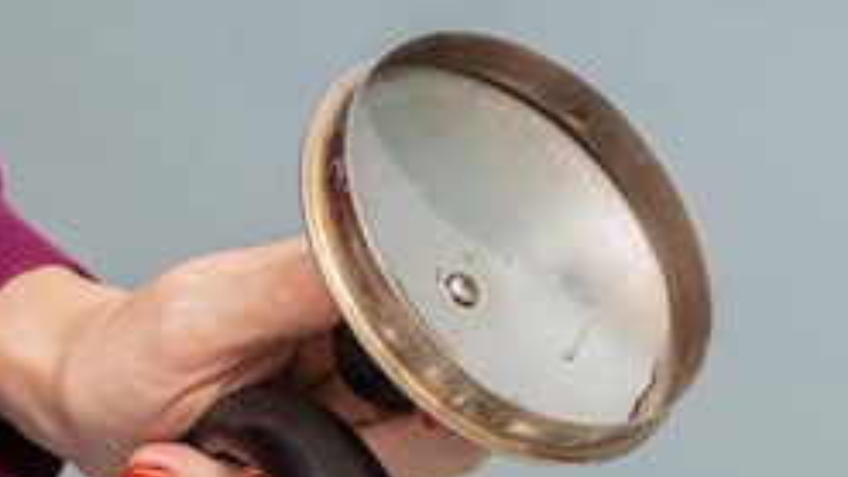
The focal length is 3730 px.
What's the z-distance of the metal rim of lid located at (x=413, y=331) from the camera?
It's roughly 82.8 centimeters from the lens.
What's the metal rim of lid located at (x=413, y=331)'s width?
10.5 centimeters
